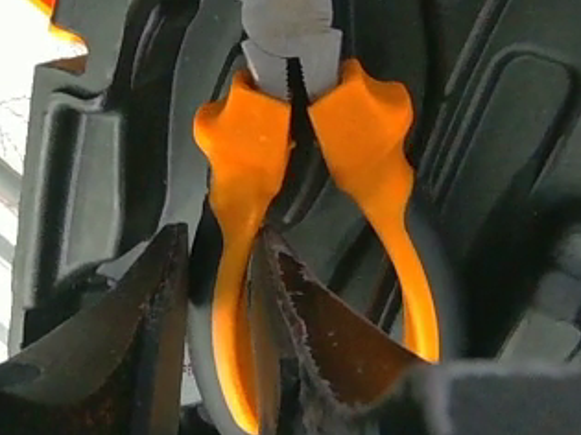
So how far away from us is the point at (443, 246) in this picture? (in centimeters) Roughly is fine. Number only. 14
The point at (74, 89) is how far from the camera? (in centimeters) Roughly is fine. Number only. 15
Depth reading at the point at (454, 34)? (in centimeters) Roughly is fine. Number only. 14
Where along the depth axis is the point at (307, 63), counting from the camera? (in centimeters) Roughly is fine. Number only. 13
